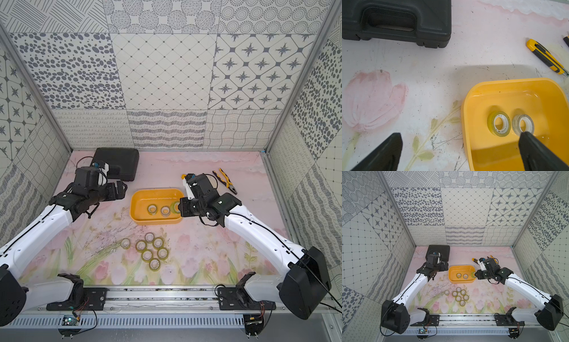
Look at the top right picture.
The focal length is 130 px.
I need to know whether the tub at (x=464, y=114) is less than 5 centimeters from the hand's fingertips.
no
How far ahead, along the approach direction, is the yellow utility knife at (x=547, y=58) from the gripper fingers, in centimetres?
27.7 centimeters
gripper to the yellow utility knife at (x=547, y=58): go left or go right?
right
